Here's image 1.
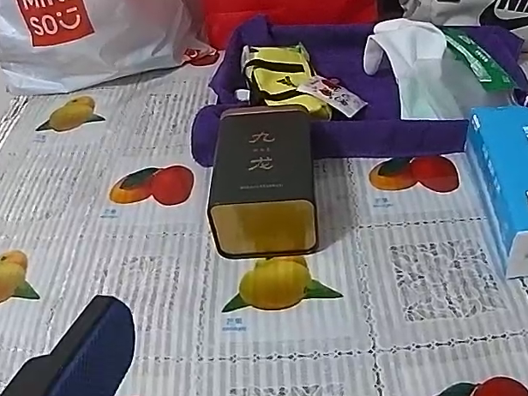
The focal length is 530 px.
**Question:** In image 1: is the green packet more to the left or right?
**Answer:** right

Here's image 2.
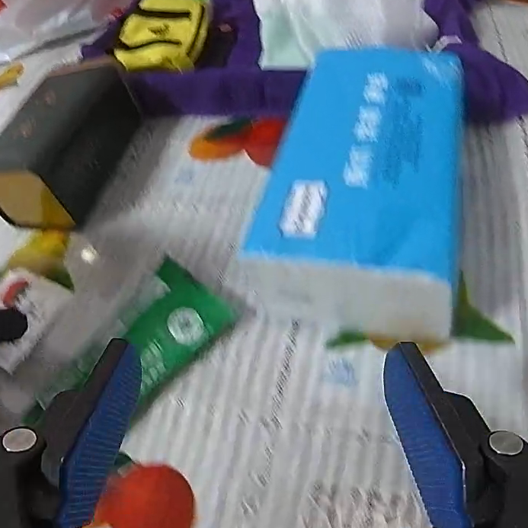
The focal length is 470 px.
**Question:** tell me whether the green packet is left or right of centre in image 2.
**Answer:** left

